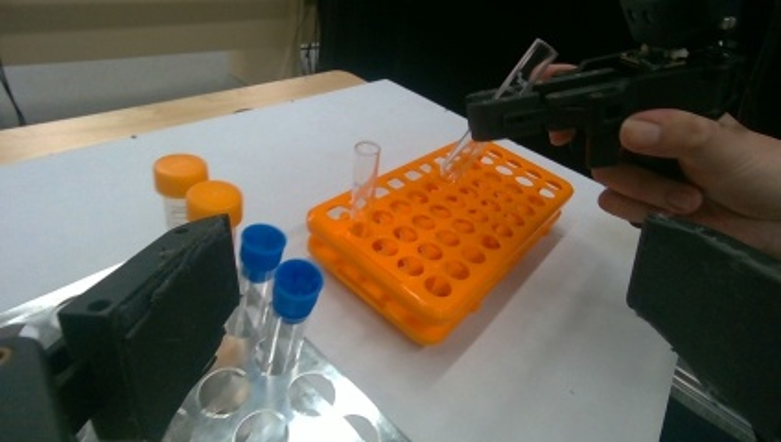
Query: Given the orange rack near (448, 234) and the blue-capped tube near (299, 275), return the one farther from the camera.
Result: orange rack
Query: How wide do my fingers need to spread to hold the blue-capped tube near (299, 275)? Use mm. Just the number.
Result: 13
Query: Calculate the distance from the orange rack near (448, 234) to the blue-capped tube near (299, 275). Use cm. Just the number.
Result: 17.8
